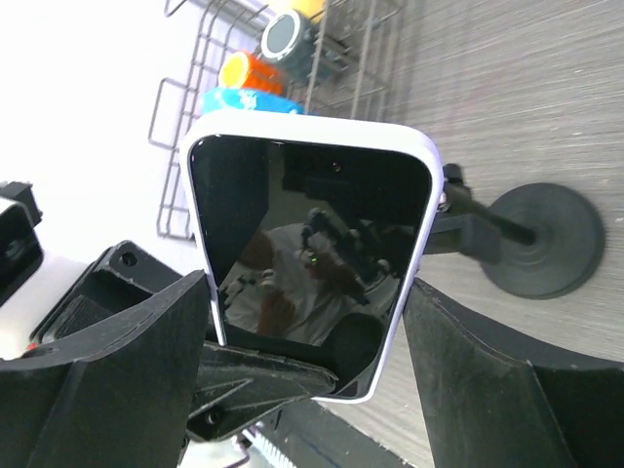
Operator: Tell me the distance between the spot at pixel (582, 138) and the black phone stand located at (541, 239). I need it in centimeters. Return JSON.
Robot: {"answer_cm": 10.2}
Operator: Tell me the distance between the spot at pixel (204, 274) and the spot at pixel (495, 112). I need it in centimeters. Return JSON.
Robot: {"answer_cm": 40.4}
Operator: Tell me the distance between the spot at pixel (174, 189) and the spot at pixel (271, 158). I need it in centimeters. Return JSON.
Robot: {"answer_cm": 82.3}
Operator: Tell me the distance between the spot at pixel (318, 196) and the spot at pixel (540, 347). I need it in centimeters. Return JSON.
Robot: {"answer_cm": 6.6}
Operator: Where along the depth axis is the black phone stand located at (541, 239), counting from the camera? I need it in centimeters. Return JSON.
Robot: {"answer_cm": 35.2}
